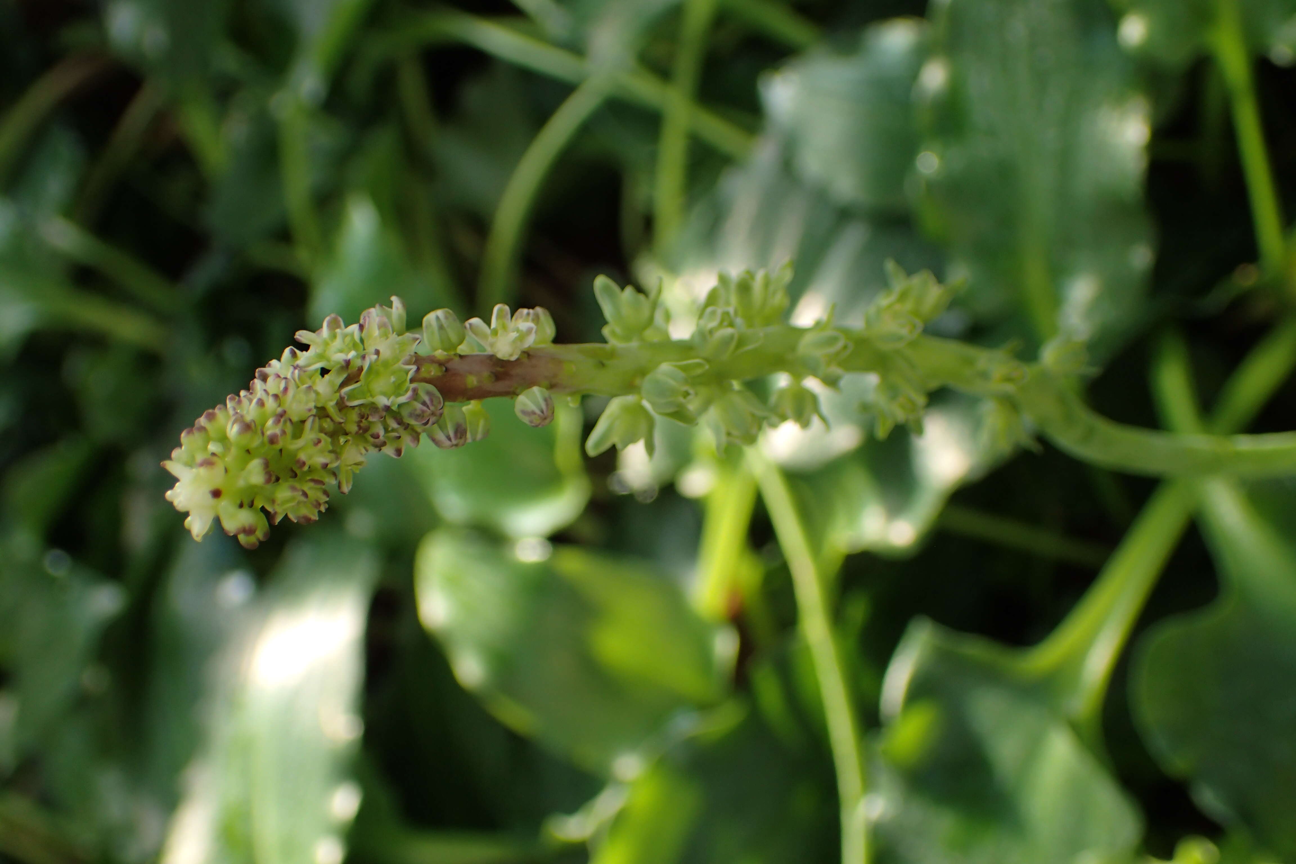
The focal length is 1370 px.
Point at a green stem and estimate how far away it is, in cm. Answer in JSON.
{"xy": [560, 69], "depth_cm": 13.8}
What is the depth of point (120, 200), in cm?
18.3
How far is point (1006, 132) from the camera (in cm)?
10.2
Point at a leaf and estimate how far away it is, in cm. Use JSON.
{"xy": [568, 645], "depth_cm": 12.2}
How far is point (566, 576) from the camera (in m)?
0.123
